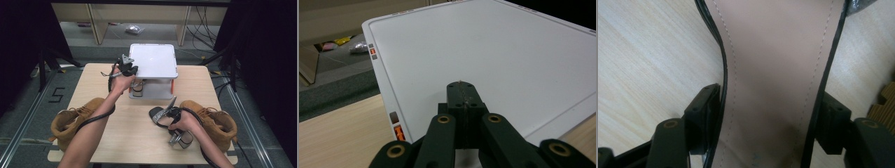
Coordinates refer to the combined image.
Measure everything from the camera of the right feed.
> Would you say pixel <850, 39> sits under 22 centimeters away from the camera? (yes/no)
Yes
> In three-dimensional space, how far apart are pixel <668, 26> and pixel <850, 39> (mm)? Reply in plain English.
The distance of pixel <668, 26> from pixel <850, 39> is about 118 millimeters.
